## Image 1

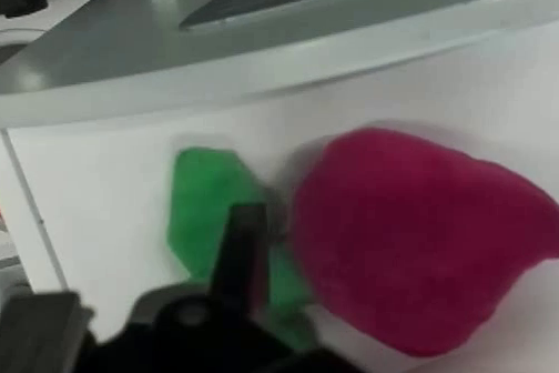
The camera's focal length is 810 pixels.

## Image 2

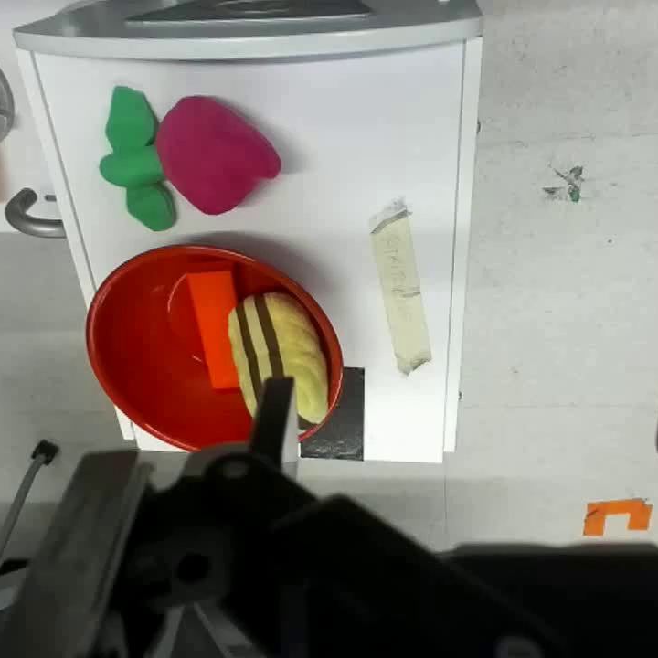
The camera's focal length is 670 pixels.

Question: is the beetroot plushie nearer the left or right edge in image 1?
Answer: right

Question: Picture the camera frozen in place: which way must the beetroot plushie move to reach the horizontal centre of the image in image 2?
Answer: right

